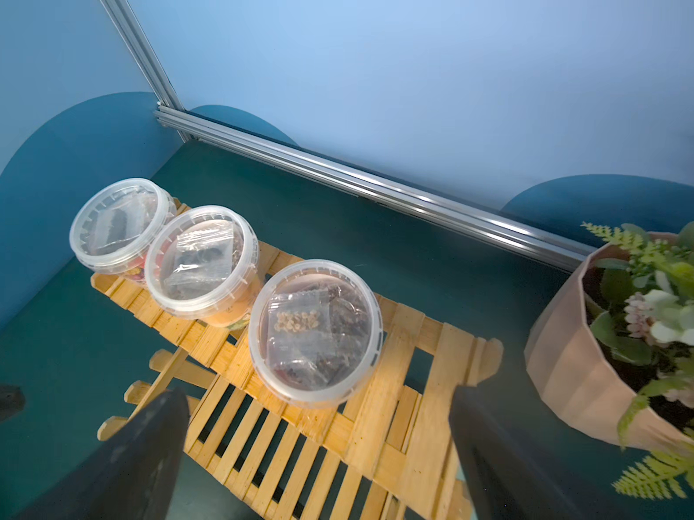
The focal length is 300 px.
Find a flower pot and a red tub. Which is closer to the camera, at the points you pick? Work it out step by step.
Flower pot: at (568, 357), depth ~ 31.7 cm
Red tub: at (314, 331), depth ~ 14.9 cm
Comparison: 14.9 < 31.7
Closer to the camera: red tub
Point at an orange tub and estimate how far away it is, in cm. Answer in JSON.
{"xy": [204, 261], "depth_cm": 18.5}
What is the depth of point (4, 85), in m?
0.504
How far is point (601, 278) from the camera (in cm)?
33.7
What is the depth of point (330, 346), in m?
0.145
